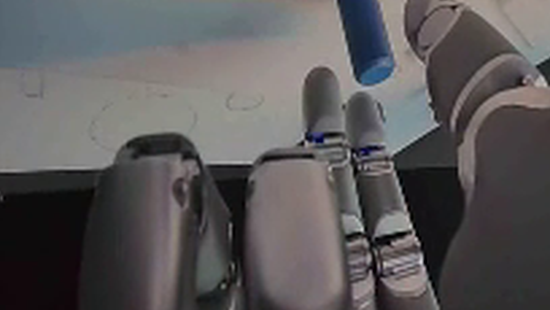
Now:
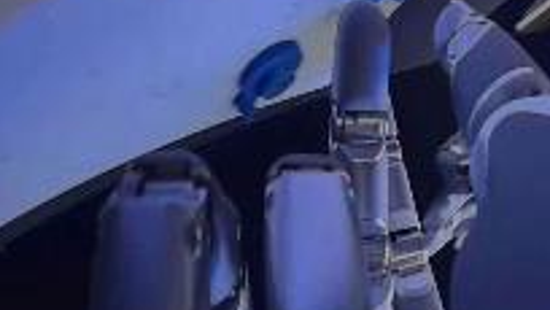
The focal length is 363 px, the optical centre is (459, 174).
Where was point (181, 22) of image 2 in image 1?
[285, 40]
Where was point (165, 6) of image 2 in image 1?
[278, 13]
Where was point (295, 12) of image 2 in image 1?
[392, 76]
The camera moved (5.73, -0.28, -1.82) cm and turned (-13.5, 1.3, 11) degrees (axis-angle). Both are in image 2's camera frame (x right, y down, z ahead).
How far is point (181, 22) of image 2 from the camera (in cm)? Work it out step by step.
Same point in image 1: (285, 40)
Lens distortion: too large to triangulate
Estimated depth ≈ 16.9 cm
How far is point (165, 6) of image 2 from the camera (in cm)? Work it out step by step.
Same point in image 1: (278, 13)
Lens distortion: too large to triangulate
Estimated depth ≈ 14.8 cm
